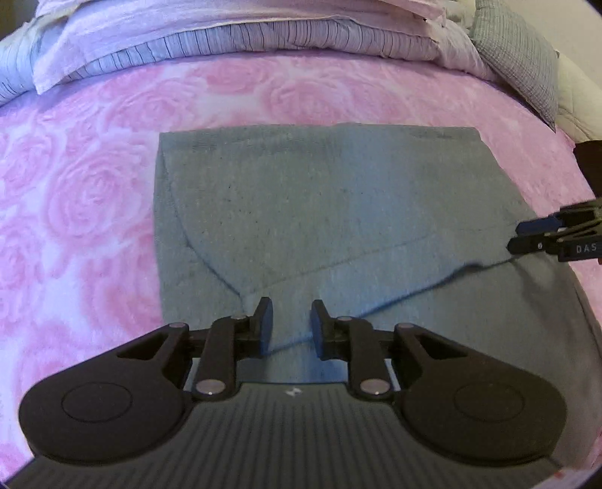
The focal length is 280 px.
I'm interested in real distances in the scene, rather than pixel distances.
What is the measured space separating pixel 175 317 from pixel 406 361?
140 mm

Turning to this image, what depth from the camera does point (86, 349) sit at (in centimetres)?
14.8

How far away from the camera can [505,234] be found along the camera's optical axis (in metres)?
0.238

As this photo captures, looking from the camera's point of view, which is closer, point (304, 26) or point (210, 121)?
point (210, 121)

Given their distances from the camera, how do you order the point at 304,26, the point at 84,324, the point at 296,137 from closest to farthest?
1. the point at 84,324
2. the point at 296,137
3. the point at 304,26

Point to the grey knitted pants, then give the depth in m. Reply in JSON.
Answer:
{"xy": [301, 210], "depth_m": 0.217}

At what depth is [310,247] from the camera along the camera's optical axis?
0.201m

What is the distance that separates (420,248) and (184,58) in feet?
1.367

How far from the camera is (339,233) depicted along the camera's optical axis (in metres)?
0.211

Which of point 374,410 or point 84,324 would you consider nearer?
point 374,410

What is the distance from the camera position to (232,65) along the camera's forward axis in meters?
0.334

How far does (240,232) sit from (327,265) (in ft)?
0.214

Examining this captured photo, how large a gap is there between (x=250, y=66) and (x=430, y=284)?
1.164ft

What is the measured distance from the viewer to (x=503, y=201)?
273mm

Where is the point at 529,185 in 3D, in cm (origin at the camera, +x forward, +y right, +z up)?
(30.9, 35.4, 8.8)

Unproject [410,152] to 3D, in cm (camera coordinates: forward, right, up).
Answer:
(28.0, 12.7, 10.0)

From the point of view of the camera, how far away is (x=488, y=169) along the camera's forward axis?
11.93 inches

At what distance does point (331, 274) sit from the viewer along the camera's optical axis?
19.3 centimetres
